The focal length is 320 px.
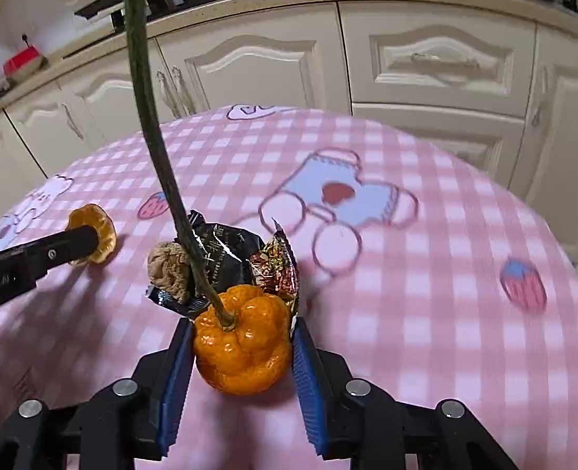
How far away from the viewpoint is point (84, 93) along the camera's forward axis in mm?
738

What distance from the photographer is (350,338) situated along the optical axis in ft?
0.430

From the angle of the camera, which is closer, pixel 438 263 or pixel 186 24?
pixel 438 263

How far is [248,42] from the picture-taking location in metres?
0.583

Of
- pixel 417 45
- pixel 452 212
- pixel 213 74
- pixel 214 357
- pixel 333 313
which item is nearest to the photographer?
pixel 214 357

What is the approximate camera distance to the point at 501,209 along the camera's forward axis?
16.4cm

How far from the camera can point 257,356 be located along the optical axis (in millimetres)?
105

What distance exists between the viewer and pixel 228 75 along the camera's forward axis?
25.53 inches

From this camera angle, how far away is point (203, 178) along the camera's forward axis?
8.97 inches

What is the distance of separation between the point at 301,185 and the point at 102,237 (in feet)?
0.437

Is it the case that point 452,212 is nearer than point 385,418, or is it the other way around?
point 385,418

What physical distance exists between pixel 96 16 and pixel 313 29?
2.332ft

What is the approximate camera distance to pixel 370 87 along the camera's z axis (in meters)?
0.607

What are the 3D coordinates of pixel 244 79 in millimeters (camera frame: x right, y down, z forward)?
(-87, -342, 650)

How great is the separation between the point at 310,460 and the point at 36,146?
1346mm

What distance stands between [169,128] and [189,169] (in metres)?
0.094

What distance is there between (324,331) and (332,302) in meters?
0.015

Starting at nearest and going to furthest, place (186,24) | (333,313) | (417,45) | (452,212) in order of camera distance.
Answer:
(333,313), (452,212), (417,45), (186,24)

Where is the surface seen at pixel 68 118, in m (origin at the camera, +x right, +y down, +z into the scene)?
(-0.690, -0.387, 0.815)

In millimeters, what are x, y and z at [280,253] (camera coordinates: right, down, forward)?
(-4, 8, 137)

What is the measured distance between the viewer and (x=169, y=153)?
0.265 metres

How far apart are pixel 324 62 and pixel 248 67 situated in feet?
0.534

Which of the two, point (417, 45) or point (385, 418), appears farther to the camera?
point (417, 45)
